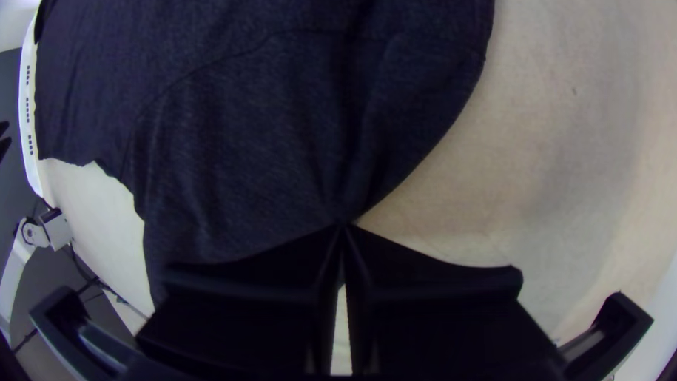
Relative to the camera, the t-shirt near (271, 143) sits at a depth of 10.3 cm.
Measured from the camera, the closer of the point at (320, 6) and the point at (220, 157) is the point at (320, 6).
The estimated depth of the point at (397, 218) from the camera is 10.9 cm.
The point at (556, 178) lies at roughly 8.6 cm from the camera.
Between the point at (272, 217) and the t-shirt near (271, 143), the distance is 3.5 cm.
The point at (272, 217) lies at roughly 11.6 cm from the camera.
